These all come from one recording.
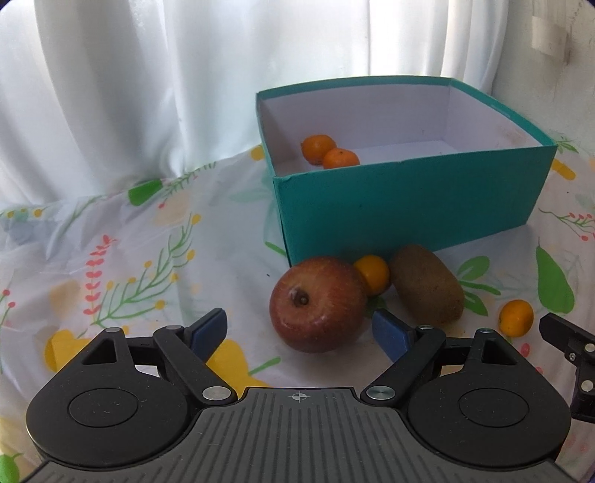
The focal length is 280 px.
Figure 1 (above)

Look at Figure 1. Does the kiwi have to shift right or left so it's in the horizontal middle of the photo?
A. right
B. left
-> B
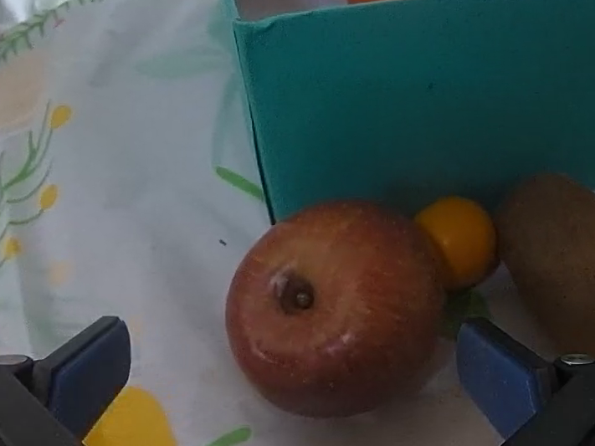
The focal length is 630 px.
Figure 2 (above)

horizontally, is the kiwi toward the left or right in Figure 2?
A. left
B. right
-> B
